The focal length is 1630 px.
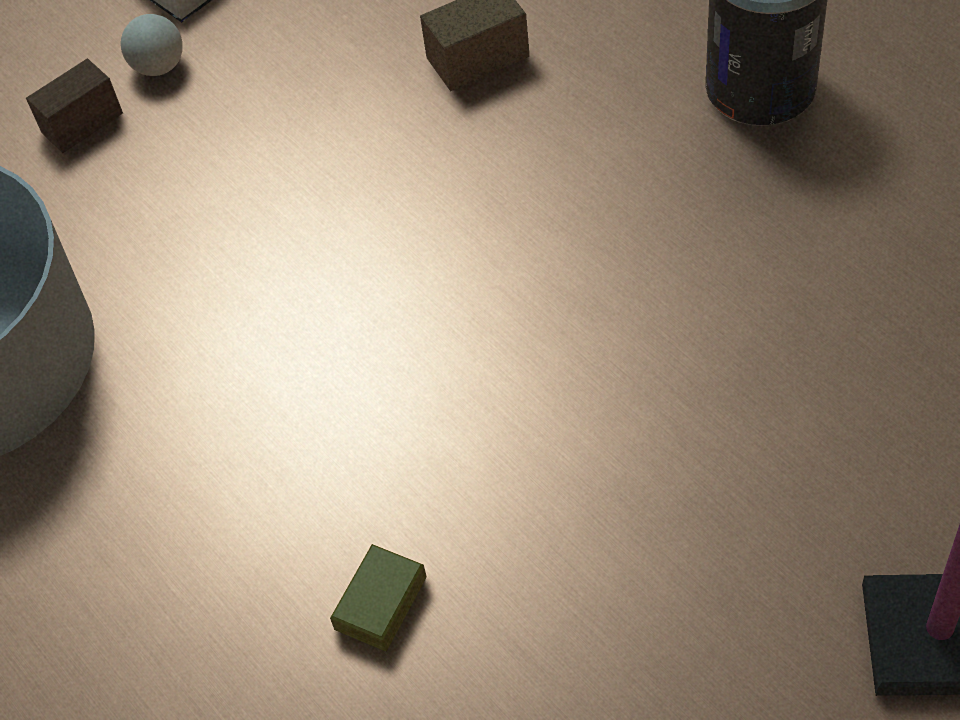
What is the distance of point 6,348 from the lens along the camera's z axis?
0.927 m

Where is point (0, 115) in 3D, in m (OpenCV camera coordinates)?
(-0.338, -0.173, 1.150)

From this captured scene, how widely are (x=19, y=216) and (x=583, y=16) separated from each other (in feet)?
1.362

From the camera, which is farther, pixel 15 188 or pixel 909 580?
pixel 15 188

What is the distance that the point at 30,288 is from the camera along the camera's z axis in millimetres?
1055

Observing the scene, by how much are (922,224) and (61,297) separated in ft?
1.748

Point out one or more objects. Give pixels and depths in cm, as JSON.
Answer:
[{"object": "box", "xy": [474, 39], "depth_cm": 109.9}, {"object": "ball", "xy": [151, 45], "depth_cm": 112.6}]

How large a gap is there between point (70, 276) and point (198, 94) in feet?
0.702

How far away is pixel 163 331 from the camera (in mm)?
1031

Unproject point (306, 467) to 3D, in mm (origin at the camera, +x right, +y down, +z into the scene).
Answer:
(-103, 64, 966)

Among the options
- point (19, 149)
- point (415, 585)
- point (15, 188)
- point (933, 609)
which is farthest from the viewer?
point (19, 149)

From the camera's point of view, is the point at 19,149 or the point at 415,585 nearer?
the point at 415,585

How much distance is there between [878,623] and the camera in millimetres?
864

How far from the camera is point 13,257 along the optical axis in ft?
3.512

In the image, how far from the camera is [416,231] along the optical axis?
1059 millimetres

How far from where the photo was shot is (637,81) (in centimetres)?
111.7

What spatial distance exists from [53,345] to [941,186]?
0.563 m

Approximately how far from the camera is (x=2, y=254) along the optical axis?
3.519 feet
